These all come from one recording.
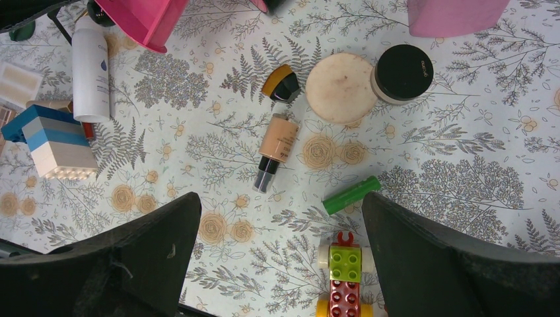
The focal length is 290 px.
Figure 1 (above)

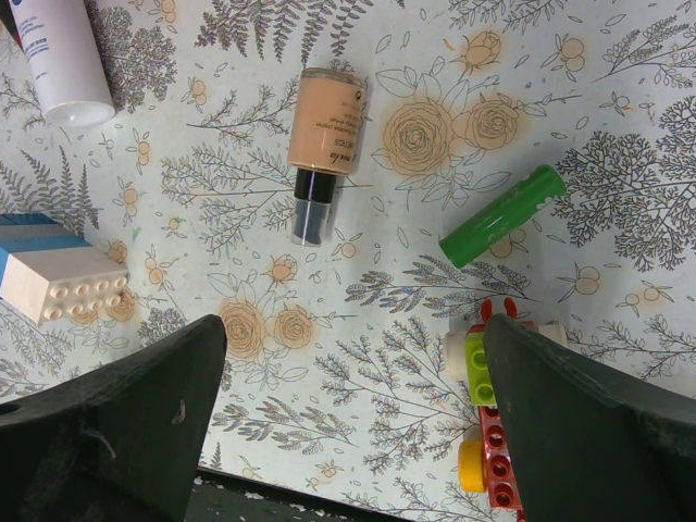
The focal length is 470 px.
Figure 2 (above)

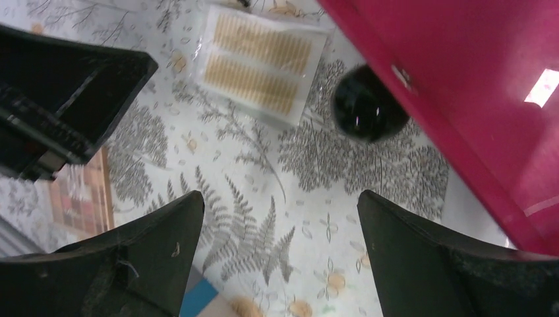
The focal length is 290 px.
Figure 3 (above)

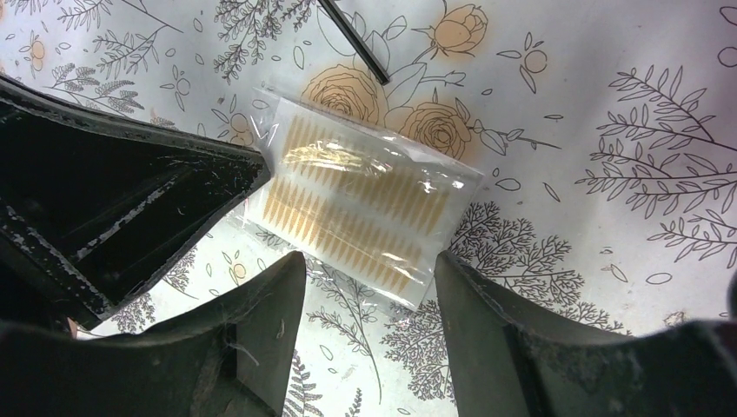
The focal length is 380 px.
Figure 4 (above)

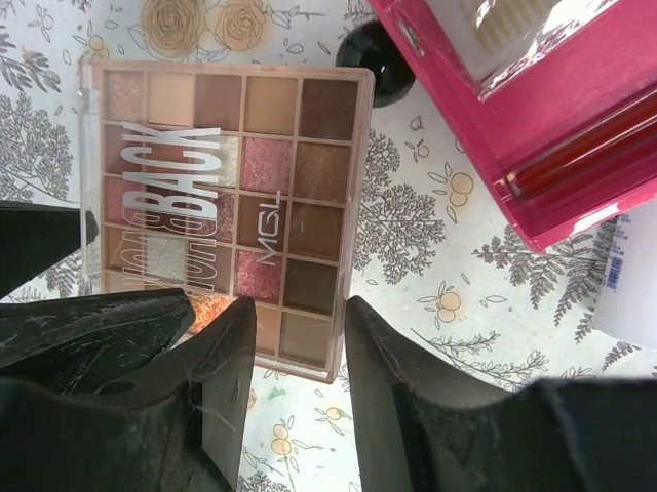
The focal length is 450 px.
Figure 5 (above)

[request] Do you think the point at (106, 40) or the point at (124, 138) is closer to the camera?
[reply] the point at (124, 138)
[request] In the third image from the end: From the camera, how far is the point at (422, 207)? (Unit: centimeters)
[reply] 17.6 centimetres
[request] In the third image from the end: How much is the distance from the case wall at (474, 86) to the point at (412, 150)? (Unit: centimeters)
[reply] 4.6 centimetres
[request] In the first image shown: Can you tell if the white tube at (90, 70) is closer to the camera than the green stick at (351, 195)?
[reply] no
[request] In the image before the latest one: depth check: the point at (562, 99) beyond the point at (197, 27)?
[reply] no
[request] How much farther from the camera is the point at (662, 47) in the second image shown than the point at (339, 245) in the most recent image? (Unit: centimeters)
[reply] 8.1 centimetres
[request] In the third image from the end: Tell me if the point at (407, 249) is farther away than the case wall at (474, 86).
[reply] no
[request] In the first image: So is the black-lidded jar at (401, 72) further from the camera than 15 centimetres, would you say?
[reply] yes
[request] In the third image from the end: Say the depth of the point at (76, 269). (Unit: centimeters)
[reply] 5.8 centimetres
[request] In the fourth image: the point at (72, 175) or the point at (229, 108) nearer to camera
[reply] the point at (72, 175)
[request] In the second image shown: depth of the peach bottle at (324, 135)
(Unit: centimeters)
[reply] 25.1 centimetres
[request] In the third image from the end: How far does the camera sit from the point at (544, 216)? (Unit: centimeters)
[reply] 14.9 centimetres
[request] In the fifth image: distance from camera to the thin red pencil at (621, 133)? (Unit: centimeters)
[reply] 15.2 centimetres
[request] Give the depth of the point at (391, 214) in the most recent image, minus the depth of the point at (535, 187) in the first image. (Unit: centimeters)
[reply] -7.2 centimetres
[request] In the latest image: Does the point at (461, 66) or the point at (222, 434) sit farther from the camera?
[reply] the point at (461, 66)
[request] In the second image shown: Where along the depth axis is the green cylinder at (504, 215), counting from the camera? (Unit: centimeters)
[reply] 23.9 centimetres
